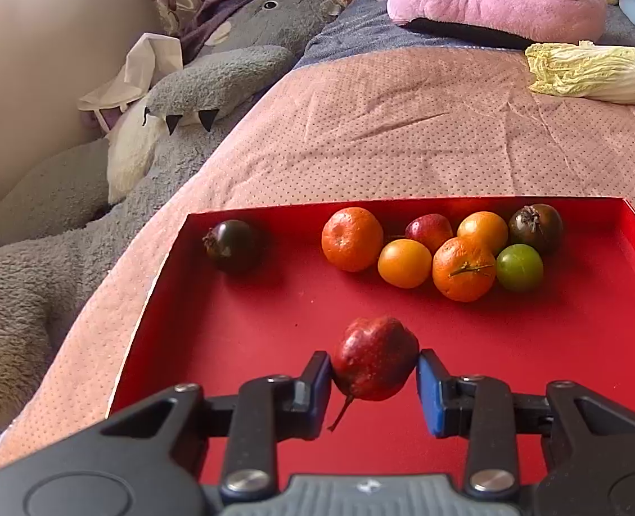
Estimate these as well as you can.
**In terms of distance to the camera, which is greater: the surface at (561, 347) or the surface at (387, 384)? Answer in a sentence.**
Checking the surface at (561, 347) against the surface at (387, 384), the farther from the camera turns out to be the surface at (561, 347).

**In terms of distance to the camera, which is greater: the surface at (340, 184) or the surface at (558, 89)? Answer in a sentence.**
Checking the surface at (340, 184) against the surface at (558, 89), the farther from the camera turns out to be the surface at (558, 89).

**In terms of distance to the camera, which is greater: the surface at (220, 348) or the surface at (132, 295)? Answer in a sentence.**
Checking the surface at (220, 348) against the surface at (132, 295), the farther from the camera turns out to be the surface at (132, 295).

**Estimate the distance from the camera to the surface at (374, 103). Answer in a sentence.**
The surface at (374, 103) is at a depth of 43.3cm.

